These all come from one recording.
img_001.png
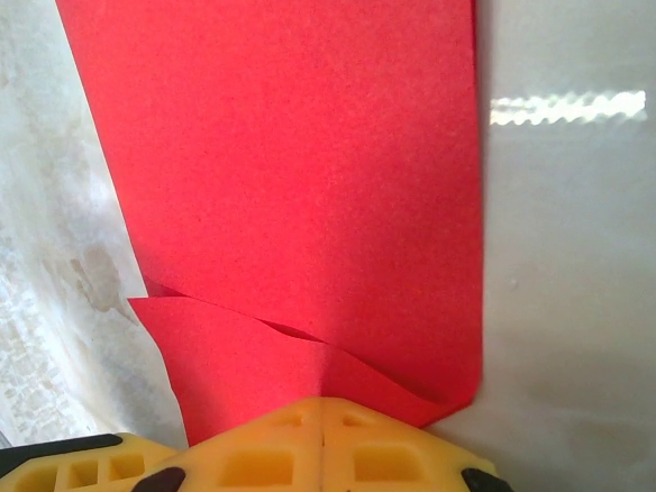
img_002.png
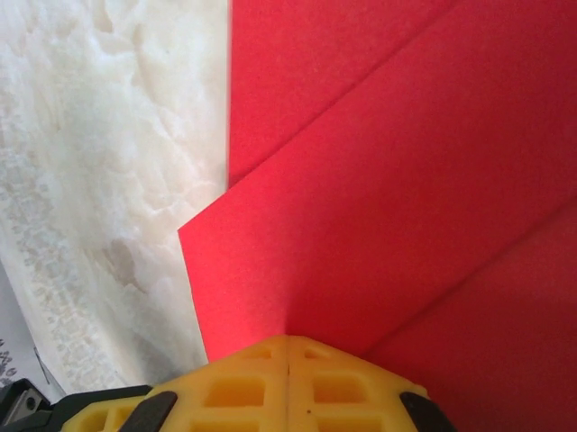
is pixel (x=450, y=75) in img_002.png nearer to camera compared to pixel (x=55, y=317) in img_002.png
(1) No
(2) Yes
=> 2
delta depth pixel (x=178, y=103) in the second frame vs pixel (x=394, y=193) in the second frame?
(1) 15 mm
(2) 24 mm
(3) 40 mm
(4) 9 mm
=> 3
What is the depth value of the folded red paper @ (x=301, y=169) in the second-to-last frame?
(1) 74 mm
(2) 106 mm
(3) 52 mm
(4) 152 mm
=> 1
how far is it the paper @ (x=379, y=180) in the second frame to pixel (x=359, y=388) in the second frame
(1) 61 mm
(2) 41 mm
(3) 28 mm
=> 2
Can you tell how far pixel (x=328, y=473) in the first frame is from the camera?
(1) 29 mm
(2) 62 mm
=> 2
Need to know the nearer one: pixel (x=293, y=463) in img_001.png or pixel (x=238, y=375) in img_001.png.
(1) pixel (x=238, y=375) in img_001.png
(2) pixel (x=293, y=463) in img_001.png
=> 2
